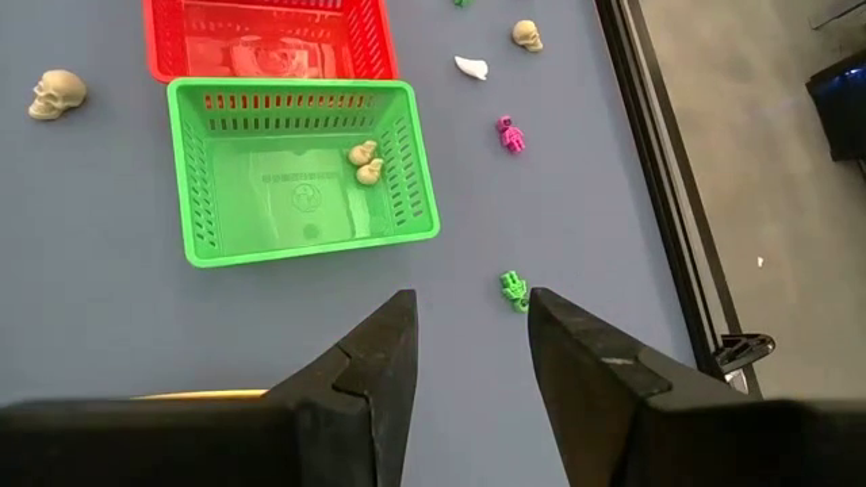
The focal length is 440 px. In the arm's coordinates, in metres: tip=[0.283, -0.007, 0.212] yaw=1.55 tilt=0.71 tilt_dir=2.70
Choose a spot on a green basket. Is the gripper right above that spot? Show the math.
Green basket: pixel (278, 203)
Going straight down, the gripper lands at: (343, 350)
Gap right in the picture: about -0.053 m
Gap up in the picture: about 0.102 m
Picture right, in the arm's axes = (cos(yaw), sin(yaw)) = (cos(1.55), sin(1.55)) = (0.021, 1.000)
Picture up, in the arm's axes = (-sin(yaw), cos(yaw)) = (-1.000, 0.021)
Move = gap right * picture right + gap up * picture up = -0.053 * (0.021, 1.000) + 0.102 * (-1.000, 0.021) = (-0.103, -0.051) m
New position = tip + move = (0.283, -0.007) + (-0.103, -0.051) = (0.180, -0.058) m
Distance to move = sqrt((-0.103)^2 + (-0.051)^2) = 0.115 m
Lined up (within 0.02 m)? 0.115 >= 0.02, so no
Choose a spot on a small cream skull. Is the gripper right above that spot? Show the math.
Small cream skull: pixel (61, 89)
Going straight down, the gripper lands at: (343, 350)
Gap right in the picture: about -0.184 m
Gap up in the picture: about 0.152 m
Picture right, in the arm's axes = (cos(yaw), sin(yaw)) = (cos(1.55), sin(1.55)) = (0.021, 1.000)
Picture up, in the arm's axes = (-sin(yaw), cos(yaw)) = (-1.000, 0.021)
Move = gap right * picture right + gap up * picture up = -0.184 * (0.021, 1.000) + 0.152 * (-1.000, 0.021) = (-0.156, -0.181) m
New position = tip + move = (0.283, -0.007) + (-0.156, -0.181) = (0.127, -0.188) m
Distance to move = sqrt((-0.156)^2 + (-0.181)^2) = 0.239 m
Lined up (within 0.02 m)? 0.239 >= 0.02, so no
